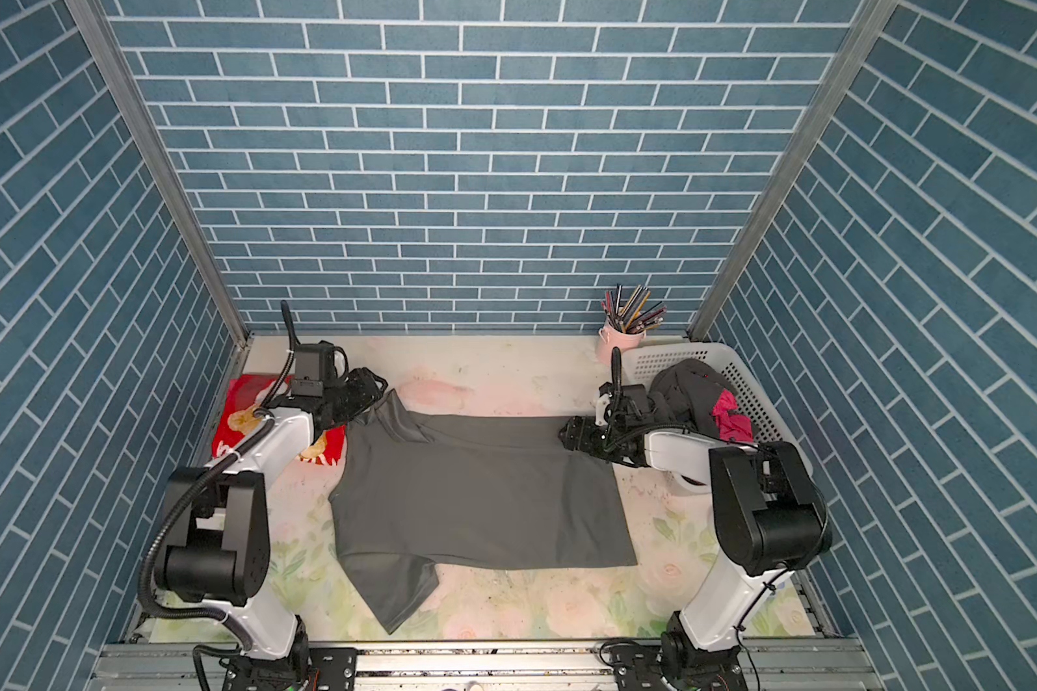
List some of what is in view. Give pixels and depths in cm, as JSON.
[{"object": "grey t shirt", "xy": [416, 499], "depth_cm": 94.6}]
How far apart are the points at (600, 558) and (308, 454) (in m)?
0.594
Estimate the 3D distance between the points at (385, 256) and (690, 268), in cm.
71.3
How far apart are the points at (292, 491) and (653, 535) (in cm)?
70.7
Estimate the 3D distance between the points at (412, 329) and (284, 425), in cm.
69.6
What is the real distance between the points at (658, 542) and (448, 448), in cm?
44.1
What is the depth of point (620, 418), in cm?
82.2
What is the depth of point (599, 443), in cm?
87.8
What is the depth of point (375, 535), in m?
0.895
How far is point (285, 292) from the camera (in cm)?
115.9
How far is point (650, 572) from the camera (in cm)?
86.1
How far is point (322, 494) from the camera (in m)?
0.951
